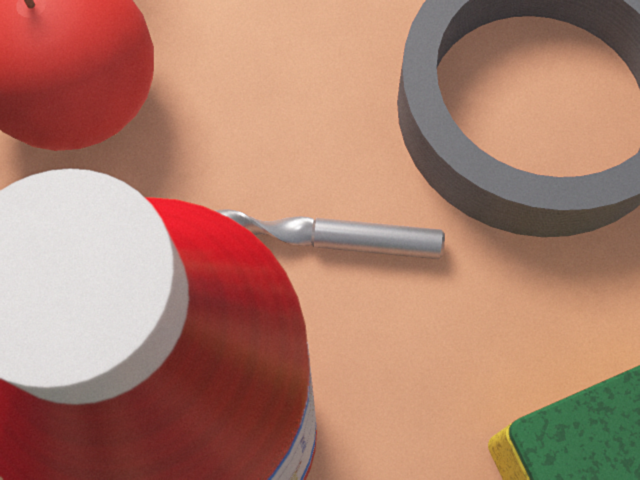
Estimate the real-world distance between the surface at (x=4, y=459) and the bottle at (x=122, y=322). Give it in cm. No need to be exact. Tell me briefly. Best guess: 5 cm.
Could you estimate how far the surface at (x=94, y=456) is from the camera? Give it in cm. No need to be exact. Tell me briefly. Approximately 13 cm.
how far away is the bottle at (x=122, y=322) from the camera in this shot
Give it in cm. No need to be exact. Tell me briefly. That's 11 cm.
What's the z-distance of the surface at (x=269, y=324) from the camera? Give it in cm. No need to be exact. Tell me briefly. It's roughly 15 cm from the lens.
Let me know the depth of the surface at (x=31, y=92). Give it in cm. No need to be exact. Tell me briefly. Somewhere near 25 cm.
At what distance from the camera does the surface at (x=4, y=459) appear? Give it in cm. No need to be exact. Tell me briefly. 14 cm, roughly.
How far off is the surface at (x=551, y=192) from whoever took this picture? Give it in cm. No need to be exact. Tell me briefly. 26 cm, roughly.
Does the surface at (x=273, y=397) appear deeper in the image than the surface at (x=285, y=190)? No.
